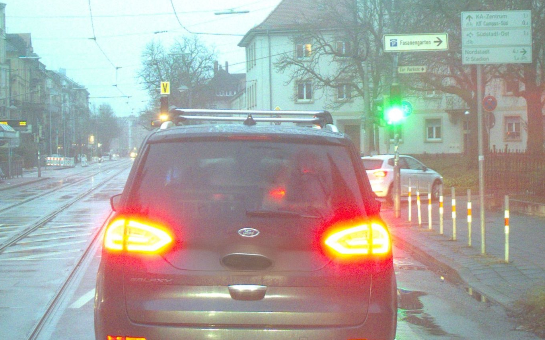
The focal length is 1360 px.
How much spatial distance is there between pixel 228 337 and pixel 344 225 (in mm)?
894

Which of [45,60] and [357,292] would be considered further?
[45,60]

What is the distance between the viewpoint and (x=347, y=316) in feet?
24.7

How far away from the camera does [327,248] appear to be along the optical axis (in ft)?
24.7

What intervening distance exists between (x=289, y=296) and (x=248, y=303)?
8.8 inches

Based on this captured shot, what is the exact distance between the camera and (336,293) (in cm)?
753

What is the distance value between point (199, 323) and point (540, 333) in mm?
5743

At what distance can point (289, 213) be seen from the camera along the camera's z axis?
24.8 ft

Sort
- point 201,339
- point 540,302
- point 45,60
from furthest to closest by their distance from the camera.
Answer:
point 45,60 > point 540,302 > point 201,339

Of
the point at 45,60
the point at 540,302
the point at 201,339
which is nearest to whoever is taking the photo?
the point at 201,339

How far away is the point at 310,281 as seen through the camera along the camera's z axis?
25.0 ft

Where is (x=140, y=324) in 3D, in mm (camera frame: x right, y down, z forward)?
(-727, 847, 7534)

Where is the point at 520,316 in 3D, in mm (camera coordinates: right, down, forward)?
(2459, 1440, 13469)

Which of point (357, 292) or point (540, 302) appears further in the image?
point (540, 302)

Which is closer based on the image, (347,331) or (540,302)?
(347,331)

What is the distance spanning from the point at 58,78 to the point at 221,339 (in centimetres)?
3666

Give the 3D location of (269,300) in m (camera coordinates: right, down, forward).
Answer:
(-0.01, 0.72, 7.49)

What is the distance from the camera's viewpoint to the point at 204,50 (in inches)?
1731

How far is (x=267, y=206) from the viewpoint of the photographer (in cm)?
761

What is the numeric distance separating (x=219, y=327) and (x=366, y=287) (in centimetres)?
84

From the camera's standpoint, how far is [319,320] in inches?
295

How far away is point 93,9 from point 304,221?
119ft

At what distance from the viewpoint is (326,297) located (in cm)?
753
